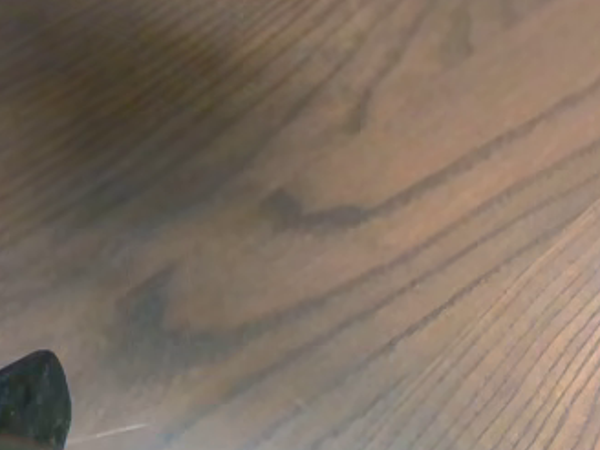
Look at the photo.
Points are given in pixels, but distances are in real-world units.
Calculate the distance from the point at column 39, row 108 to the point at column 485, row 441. 9.3 inches
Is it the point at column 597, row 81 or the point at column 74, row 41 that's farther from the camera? the point at column 597, row 81
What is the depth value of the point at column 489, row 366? 10.4 inches
